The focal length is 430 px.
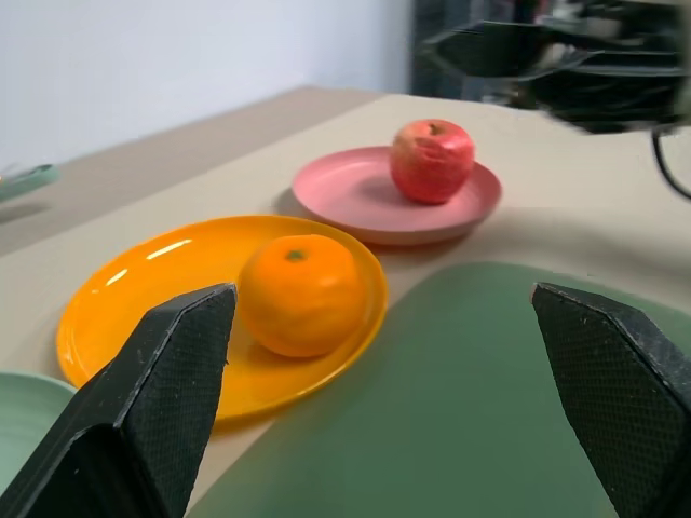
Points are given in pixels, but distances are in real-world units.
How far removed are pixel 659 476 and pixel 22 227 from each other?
1.578ft

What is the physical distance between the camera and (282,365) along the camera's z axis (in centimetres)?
23.2

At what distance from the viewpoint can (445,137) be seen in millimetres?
366

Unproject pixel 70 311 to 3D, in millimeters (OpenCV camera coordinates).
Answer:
(-166, 30, 254)

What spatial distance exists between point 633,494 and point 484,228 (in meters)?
0.31

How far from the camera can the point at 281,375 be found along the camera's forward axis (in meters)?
0.23

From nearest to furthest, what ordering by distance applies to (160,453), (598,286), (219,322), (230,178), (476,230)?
(160,453), (219,322), (598,286), (476,230), (230,178)

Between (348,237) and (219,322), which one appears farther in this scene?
(348,237)

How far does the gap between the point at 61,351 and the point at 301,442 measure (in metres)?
0.14

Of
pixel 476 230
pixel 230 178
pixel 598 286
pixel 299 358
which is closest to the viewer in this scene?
pixel 299 358

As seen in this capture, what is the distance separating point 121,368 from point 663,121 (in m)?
0.23

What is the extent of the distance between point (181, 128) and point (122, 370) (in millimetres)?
655

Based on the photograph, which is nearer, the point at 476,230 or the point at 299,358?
the point at 299,358

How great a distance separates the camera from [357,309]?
239mm

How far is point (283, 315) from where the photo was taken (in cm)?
21.6

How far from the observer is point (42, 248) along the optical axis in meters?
0.35

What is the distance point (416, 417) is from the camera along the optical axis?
0.667ft

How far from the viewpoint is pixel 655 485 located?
0.204ft

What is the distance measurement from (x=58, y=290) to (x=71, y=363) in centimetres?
10.4

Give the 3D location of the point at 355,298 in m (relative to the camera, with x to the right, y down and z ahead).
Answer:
(0.006, 0.021, 0.236)

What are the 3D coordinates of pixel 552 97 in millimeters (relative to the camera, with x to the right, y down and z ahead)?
(83, -66, 170)

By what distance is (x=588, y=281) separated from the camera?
0.29 metres

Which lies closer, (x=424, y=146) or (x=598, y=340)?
(x=598, y=340)
